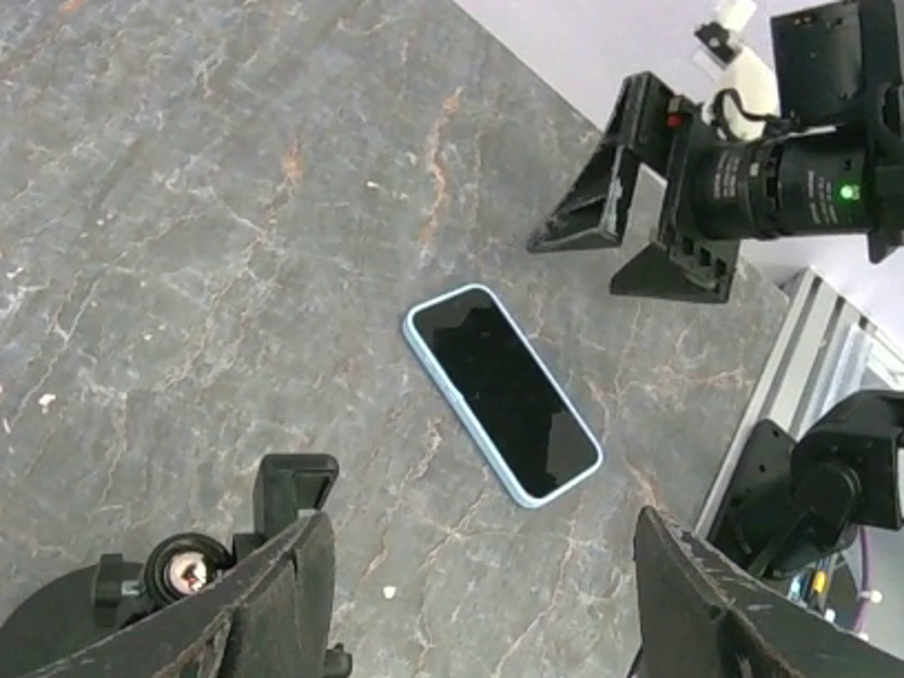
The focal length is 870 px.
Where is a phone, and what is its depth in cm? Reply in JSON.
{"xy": [464, 335], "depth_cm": 57.1}
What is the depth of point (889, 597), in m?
0.662
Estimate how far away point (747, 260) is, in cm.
77.6
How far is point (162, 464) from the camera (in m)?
0.451
